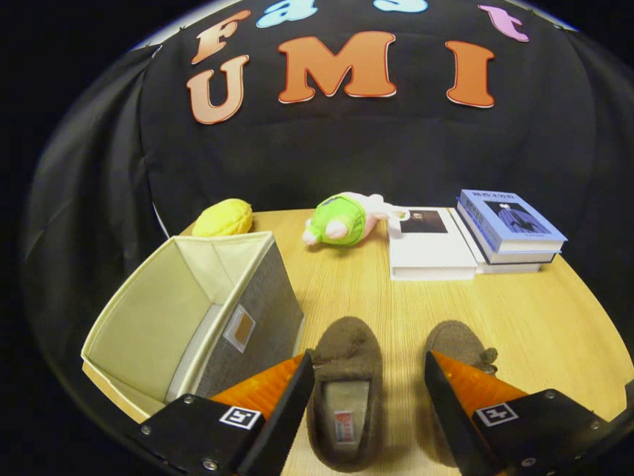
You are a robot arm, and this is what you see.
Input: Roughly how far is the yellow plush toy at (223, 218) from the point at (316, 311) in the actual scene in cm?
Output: 34.9
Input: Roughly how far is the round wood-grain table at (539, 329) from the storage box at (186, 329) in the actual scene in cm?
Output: 56.7
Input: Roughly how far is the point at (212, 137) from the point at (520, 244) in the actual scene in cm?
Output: 95.0
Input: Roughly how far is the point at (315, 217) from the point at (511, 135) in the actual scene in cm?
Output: 67.3
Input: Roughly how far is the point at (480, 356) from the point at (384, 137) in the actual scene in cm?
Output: 66.3
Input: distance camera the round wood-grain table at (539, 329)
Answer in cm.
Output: 21.9
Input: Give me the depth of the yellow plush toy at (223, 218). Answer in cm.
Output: 55.7
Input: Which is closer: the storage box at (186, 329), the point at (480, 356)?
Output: point at (480, 356)
